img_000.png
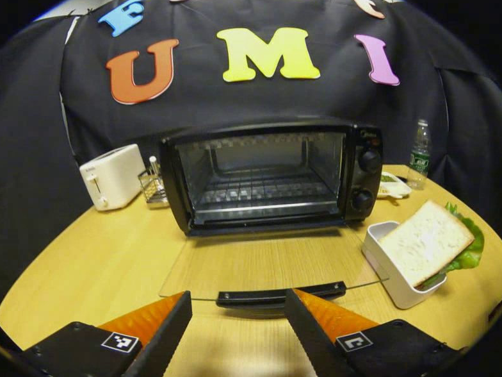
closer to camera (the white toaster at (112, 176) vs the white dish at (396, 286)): the white dish
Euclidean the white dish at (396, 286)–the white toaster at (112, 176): 62.6 centimetres
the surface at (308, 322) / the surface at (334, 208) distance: 27.0 centimetres
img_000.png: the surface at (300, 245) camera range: 31.7 centimetres
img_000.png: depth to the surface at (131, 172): 53.4 centimetres
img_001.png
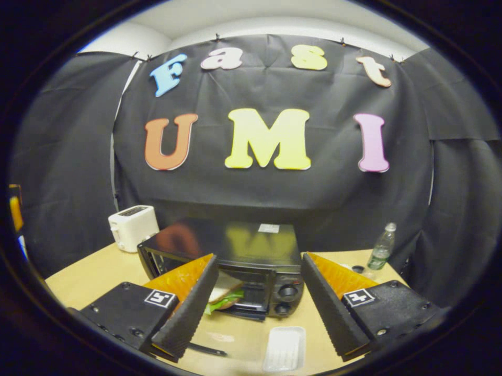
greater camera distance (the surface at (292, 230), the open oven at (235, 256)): the surface at (292, 230)
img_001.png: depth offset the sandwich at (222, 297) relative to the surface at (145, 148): -44.1 centimetres
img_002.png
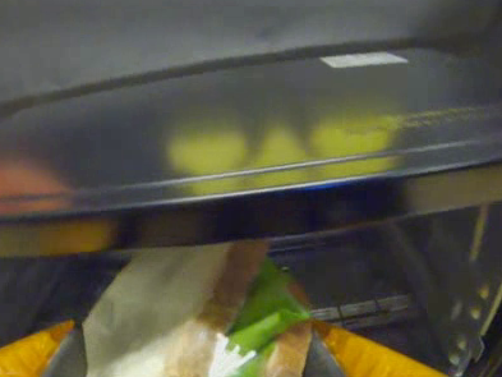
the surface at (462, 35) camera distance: 46.8 centimetres
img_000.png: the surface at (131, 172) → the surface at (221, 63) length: 50.3 centimetres
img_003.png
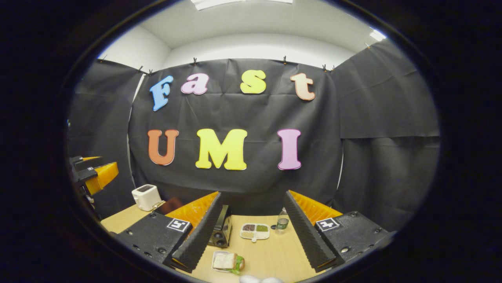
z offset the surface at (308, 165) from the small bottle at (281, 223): 29.0 centimetres
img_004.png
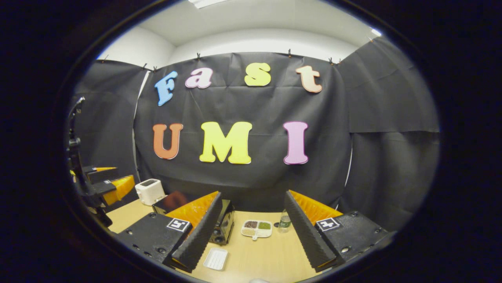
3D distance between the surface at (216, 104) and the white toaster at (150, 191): 82.4 centimetres
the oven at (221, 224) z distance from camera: 37.8 centimetres
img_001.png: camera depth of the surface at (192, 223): 43.8 centimetres
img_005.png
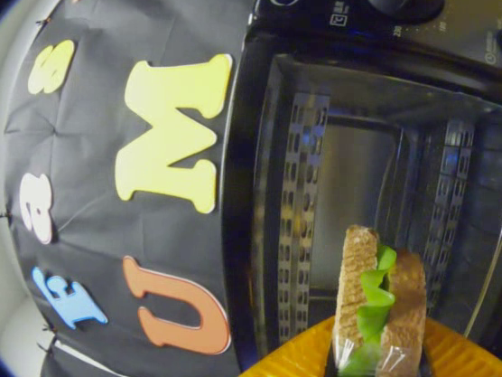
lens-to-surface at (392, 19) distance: 8.8 centimetres
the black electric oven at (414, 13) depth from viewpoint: 8.2 centimetres
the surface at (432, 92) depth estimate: 11.4 centimetres
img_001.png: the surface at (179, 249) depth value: 28.5 centimetres
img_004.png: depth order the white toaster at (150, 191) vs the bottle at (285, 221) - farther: the white toaster
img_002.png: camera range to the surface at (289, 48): 48.0 centimetres
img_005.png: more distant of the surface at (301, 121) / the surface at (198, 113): the surface at (198, 113)
